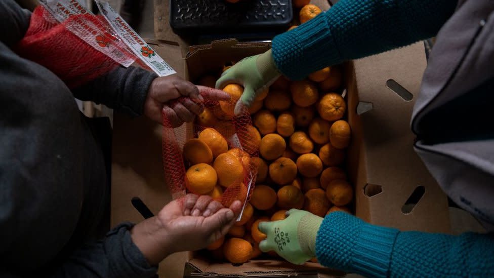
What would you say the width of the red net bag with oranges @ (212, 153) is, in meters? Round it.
Approximately 0.20 meters
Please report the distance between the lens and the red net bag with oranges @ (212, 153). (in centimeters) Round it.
Approximately 101 centimeters
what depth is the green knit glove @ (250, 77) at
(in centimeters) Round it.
Approximately 103 centimeters
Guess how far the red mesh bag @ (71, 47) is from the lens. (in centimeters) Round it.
Approximately 90 centimeters
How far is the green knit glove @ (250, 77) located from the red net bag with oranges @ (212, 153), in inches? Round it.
Approximately 7 inches
